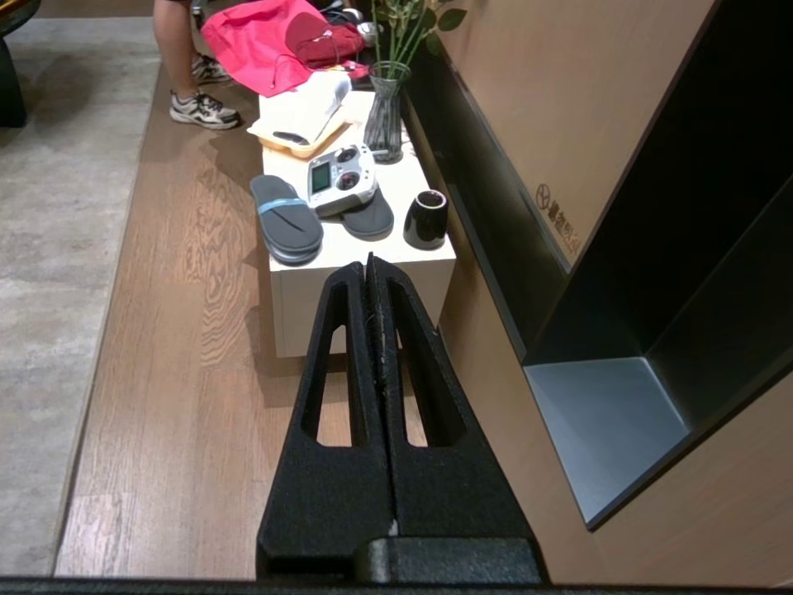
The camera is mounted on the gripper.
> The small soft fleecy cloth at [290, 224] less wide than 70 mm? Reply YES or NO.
NO
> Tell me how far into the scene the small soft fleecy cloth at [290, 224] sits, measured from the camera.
108.3 cm
